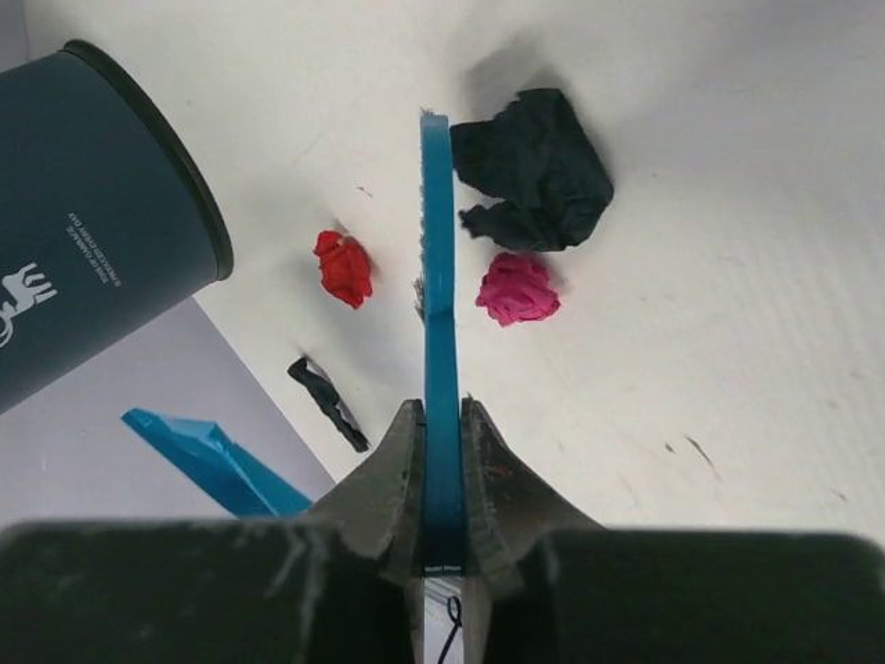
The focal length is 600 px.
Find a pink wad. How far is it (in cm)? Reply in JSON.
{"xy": [517, 296], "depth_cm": 25.7}
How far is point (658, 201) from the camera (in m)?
0.204
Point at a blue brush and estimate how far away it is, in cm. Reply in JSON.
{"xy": [444, 397], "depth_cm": 12.1}
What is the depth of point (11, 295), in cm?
40.6
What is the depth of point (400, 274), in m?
0.355
